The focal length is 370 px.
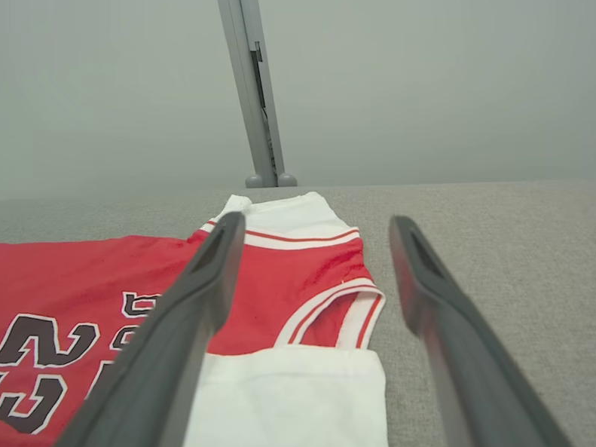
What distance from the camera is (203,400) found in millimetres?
223

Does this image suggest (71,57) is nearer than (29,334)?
No

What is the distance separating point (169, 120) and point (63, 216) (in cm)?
32.3

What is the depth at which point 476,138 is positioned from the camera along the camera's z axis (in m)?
0.640

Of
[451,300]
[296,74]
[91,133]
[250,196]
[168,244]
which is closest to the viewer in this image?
[451,300]

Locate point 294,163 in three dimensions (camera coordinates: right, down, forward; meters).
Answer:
(-0.006, -0.122, 0.742)

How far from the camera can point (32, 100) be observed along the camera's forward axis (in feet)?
2.466

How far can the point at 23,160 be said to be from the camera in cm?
84.6

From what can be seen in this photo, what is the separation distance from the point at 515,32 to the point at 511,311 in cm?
49.2

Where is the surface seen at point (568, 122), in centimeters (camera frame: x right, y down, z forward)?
(46.9, -17.5, 59.3)

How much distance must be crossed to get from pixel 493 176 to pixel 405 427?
0.603 meters

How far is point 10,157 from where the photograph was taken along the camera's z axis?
2.774 feet

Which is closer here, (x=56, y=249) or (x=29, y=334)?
(x=29, y=334)

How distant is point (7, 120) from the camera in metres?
0.789

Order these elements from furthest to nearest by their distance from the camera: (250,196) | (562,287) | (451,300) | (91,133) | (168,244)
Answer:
(91,133) → (250,196) → (168,244) → (562,287) → (451,300)

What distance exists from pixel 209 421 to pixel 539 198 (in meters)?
0.374

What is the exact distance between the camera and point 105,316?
0.980 ft

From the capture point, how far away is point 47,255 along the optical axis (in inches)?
15.17

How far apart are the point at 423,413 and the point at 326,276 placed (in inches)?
4.58

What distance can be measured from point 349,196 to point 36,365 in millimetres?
322

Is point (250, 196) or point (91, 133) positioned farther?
point (91, 133)

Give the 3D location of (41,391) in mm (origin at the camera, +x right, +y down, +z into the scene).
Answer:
(-171, 112, 254)

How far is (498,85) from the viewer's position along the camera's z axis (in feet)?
1.906
